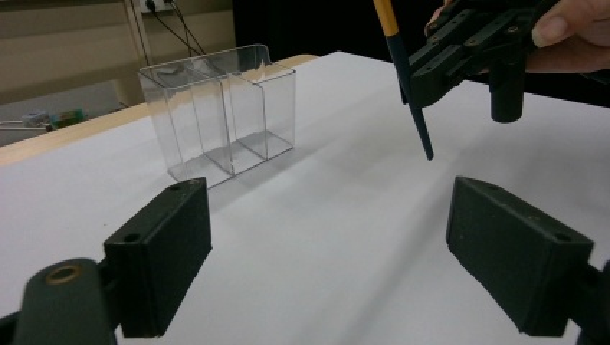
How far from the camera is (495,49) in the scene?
191 mm

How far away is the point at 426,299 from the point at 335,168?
0.15 metres

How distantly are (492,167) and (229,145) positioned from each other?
0.904 feet

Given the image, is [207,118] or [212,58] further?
[212,58]

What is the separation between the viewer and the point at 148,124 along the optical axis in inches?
15.43

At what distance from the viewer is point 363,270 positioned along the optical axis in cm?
22.1

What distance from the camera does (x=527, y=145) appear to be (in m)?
0.38

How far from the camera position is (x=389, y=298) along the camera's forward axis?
20.4cm

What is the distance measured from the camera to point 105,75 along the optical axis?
1433 mm

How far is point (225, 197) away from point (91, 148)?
18.2cm

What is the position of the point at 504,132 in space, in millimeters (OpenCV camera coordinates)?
(255, -52, 398)

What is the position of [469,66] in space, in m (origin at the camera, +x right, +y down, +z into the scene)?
(0.104, -0.067, 0.196)

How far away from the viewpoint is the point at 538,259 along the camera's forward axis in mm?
66

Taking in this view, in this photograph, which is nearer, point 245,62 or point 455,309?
point 455,309

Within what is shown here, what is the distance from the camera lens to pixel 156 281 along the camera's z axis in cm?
6.5

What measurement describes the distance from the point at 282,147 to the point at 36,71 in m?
1.46

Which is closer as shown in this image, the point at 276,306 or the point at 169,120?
the point at 276,306

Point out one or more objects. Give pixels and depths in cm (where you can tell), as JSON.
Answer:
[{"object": "clear box", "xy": [219, 111]}, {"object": "pencil", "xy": [406, 79], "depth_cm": 19.1}]
